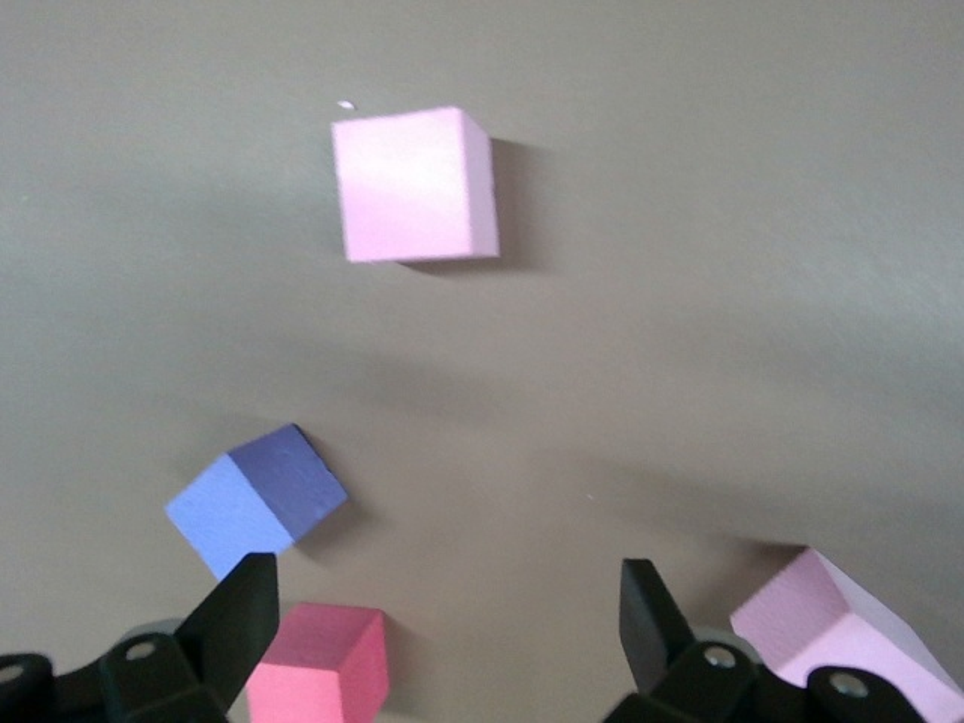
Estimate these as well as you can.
How big is the sideways gap from the hand to the bluish-purple cube, and which way?
(A) left 4 inches (B) right 4 inches
(A) left 4 inches

vertical offset of the pink block near (323, 671) from the tool axis in the tool frame?
(A) up 5 inches (B) down 5 inches
(B) down 5 inches

What lateral correction lines the TCP up with the pink block near (323, 671)?
(A) left 3 inches (B) right 3 inches
(A) left 3 inches

If the gripper moves 10 inches in the direction it points, is it still short of the pink block near (323, 671), or not?
(A) No (B) Yes
(A) No

find the forward offset of the bluish-purple cube from the fingertips along the gripper's axis
(A) 24 inches (B) 12 inches (C) 6 inches (D) 50 inches
(C) 6 inches

